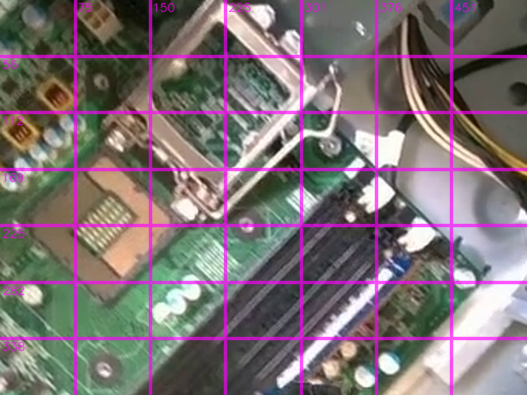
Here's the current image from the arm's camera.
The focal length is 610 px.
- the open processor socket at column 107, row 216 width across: 4.1cm
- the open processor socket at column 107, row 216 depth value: 22.4cm
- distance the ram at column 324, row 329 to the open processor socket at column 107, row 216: 8.9cm
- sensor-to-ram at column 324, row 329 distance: 22.3cm
